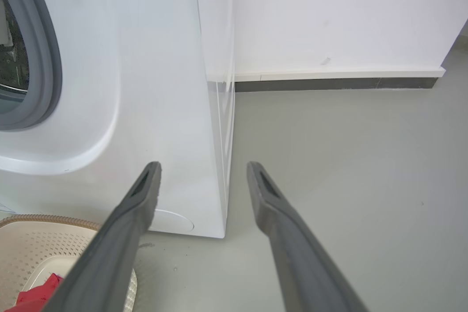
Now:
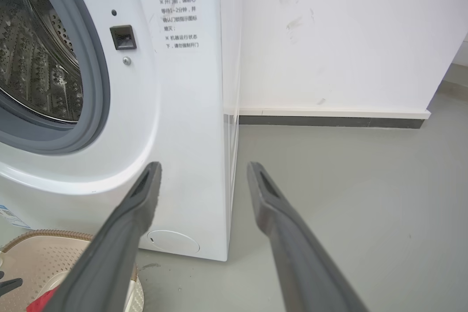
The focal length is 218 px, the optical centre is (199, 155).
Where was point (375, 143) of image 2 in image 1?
[384, 105]
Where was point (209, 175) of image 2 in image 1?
[193, 144]
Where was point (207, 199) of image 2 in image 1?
[195, 174]
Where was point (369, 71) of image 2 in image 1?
[380, 23]
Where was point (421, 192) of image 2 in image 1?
[434, 157]
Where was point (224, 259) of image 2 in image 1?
[221, 236]
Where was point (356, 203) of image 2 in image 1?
[364, 171]
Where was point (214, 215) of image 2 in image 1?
[204, 191]
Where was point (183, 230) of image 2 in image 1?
[173, 208]
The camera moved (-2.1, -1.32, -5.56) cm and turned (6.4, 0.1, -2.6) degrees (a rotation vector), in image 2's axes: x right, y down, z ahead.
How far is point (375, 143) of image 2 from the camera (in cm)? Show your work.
In image 1: (384, 105)
Lens distortion: too large to triangulate
Estimated depth ≈ 76.0 cm
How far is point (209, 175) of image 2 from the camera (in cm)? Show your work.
In image 1: (193, 144)
Lens distortion: small
Corrected for the turn = (193, 144) rotated by (-6.4, -0.1, 2.6) degrees = (193, 168)
Parallax in x = 193 − 209 = -16 px
Pixels from centre = 193 − 199 = -6 px
Depth = (focal length × move right − pixels from centre × move ahead) / parallax = (218 × (-2.1) − (-6) × (-5.56)) / (-16) = (-457.8 − 33.36) / (-16) = -491.16 / (-16) = 30.7 cm
